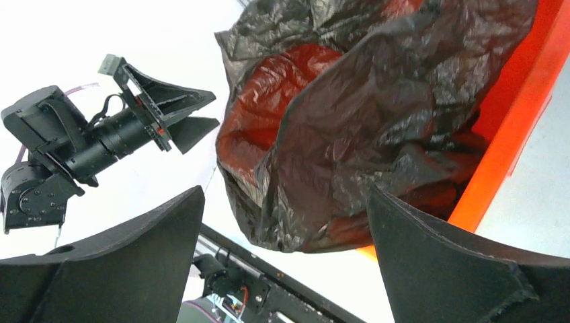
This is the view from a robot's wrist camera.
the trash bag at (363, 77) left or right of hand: Right.
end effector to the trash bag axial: 79 mm.
